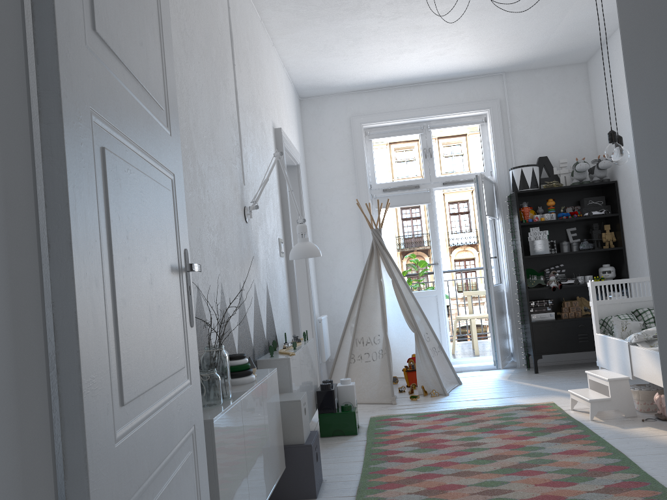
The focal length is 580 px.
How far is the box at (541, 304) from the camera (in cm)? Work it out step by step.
Endpoints: (529, 304), (553, 303)
Real size ≈ 22.3 cm
Size in pixels = √((553 - 529)² + (304 - 303)²) = 24 px
Depth = focal length · real size / size in pixels = 580 · 22.3 / 24 = 538.9 cm
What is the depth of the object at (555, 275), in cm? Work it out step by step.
Endpoints: (553, 266), (558, 288)
Real size ≈ 22.0 cm
Size in pixels = √((558 - 553)² + (288 - 266)²) = 23 px
Depth = focal length · real size / size in pixels = 580 · 22.0 / 23 = 554.8 cm
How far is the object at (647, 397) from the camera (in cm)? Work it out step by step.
Endpoints: (631, 393), (663, 393)
Real size ≈ 20.2 cm
Size in pixels = 663 - 631 = 32 px
Depth = focal length · real size / size in pixels = 580 · 20.2 / 32 = 366.1 cm
